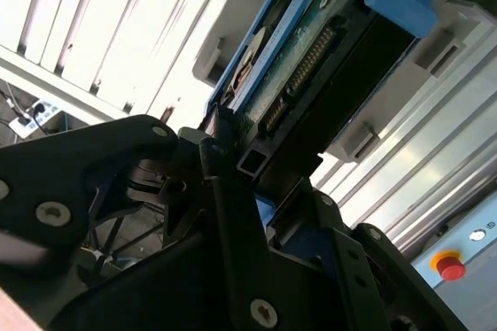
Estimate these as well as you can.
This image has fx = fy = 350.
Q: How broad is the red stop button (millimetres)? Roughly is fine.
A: 28
